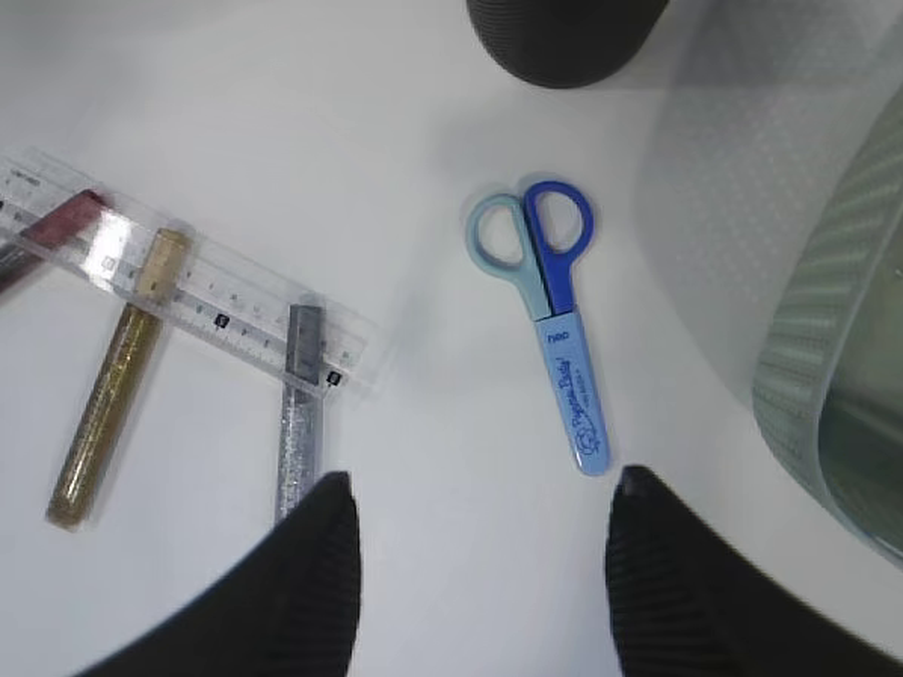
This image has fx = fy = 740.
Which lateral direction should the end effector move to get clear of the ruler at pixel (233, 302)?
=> right
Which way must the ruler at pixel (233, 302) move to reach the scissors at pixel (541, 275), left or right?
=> right
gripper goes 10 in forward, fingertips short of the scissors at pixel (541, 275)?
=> No
